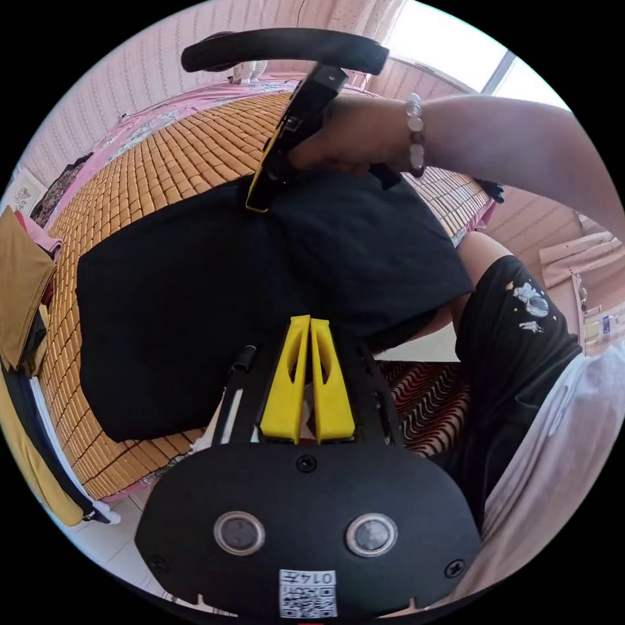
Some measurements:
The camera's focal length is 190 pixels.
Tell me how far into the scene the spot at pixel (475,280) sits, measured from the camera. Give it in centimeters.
25.6 cm

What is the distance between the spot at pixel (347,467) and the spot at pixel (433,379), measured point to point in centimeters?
33.6 cm

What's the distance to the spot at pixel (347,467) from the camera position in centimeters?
4.3 cm

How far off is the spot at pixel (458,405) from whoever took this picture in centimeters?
20.4 cm

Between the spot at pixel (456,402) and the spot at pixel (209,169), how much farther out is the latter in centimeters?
3.4 cm

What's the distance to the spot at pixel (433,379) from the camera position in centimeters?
28.8 cm

